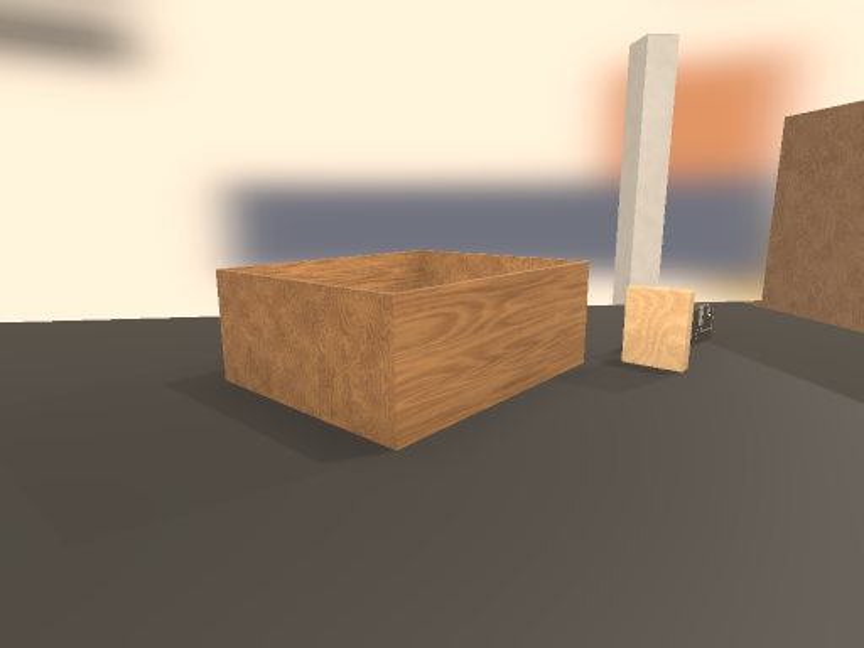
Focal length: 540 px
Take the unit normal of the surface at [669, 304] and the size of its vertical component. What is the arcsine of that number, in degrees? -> roughly 0 degrees
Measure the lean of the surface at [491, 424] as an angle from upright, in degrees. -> roughly 90 degrees
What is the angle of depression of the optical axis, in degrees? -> roughly 12 degrees
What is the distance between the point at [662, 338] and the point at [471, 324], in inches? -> roughly 7.4 in
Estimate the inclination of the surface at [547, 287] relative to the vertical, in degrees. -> roughly 0 degrees
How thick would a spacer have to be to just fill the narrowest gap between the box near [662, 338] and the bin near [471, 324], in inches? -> roughly 1.3 in
